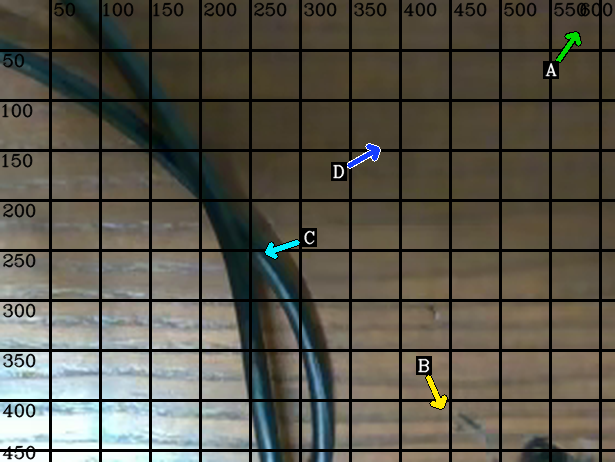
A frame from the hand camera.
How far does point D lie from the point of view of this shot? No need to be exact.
15 cm.

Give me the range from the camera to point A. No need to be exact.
16 cm.

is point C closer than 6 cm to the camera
Nope.

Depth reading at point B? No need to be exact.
16 cm.

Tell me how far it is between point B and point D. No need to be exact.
6 cm.

